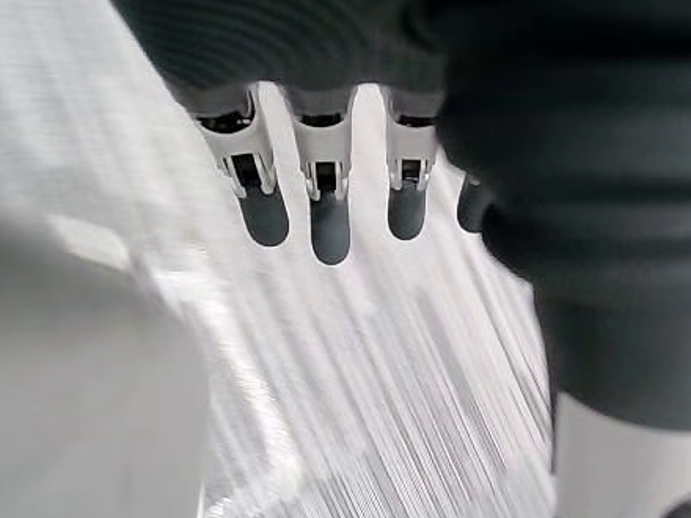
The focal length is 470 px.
Operator: What's the depth to point (214, 192), in centimeters? A rough figure will do. Answer in a sentence.
Robot: Point (214, 192) appears at a camera distance of 57 cm.
Operator: What's the depth to point (390, 390), in centimeters? A rough figure will do. Answer in a sentence.
Robot: Point (390, 390) appears at a camera distance of 63 cm.
Operator: What's the depth to point (261, 226), in centimeters? A rough figure will do. Answer in a sentence.
Robot: Point (261, 226) appears at a camera distance of 16 cm.
Operator: What's the depth to point (237, 137), in centimeters? A rough figure will do. Answer in a sentence.
Robot: Point (237, 137) appears at a camera distance of 12 cm.
Operator: What's the depth to point (283, 325), in centimeters? A rough figure will do. Answer in a sentence.
Robot: Point (283, 325) appears at a camera distance of 57 cm.
Operator: What's the depth to point (239, 314), in centimeters? A rough figure will do. Answer in a sentence.
Robot: Point (239, 314) appears at a camera distance of 55 cm.
Operator: Let me know the depth of point (297, 418). (in centimeters) A rough figure will do. Answer in a sentence.
Robot: The estimated depth of point (297, 418) from the camera is 56 cm.
